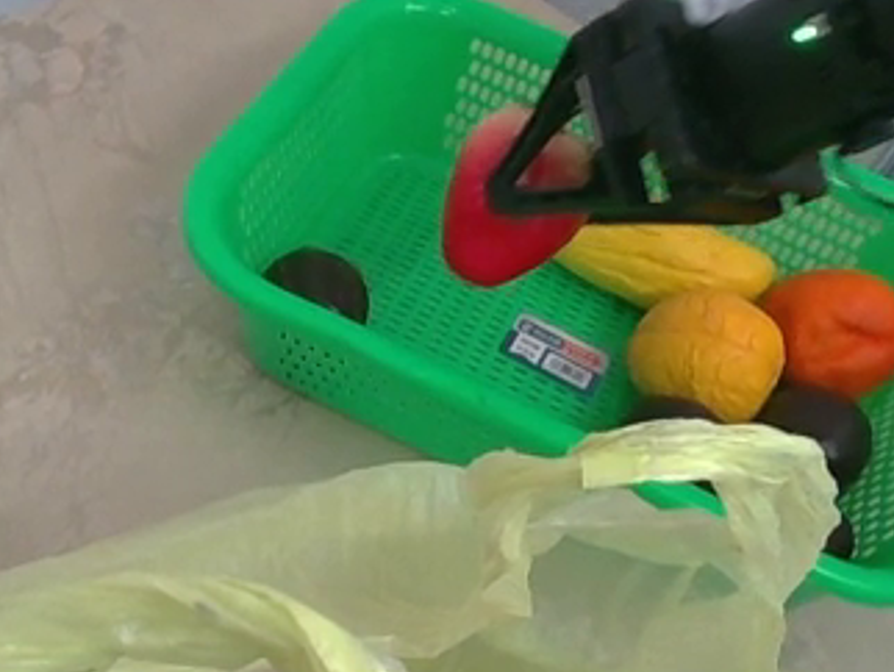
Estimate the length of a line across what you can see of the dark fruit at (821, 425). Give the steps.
Physical span ≈ 5.3 cm
Opposite edges: (780, 390), (865, 462)
Span in the image = √((865 - 780)² + (462 - 390)²) = 111 px
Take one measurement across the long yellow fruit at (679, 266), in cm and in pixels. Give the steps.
Physical span ≈ 11.2 cm
Opposite edges: (564, 266), (773, 266)
Span in the image = 773 - 564 = 209 px
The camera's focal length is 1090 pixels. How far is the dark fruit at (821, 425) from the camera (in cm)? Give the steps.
Depth = focal length · physical span / span in the image = 1090 · 5.3 / 111 = 52.0 cm
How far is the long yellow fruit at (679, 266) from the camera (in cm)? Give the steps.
Depth = focal length · physical span / span in the image = 1090 · 11.2 / 209 = 58.4 cm
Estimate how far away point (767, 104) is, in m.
0.355
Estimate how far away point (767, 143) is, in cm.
36.3
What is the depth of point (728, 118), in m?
0.365
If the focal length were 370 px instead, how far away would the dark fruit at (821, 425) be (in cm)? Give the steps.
Depth = focal length · physical span / span in the image = 370 · 5.3 / 111 = 17.7 cm
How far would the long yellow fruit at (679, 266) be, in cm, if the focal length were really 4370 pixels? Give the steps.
Depth = focal length · physical span / span in the image = 4370 · 11.2 / 209 = 234.2 cm
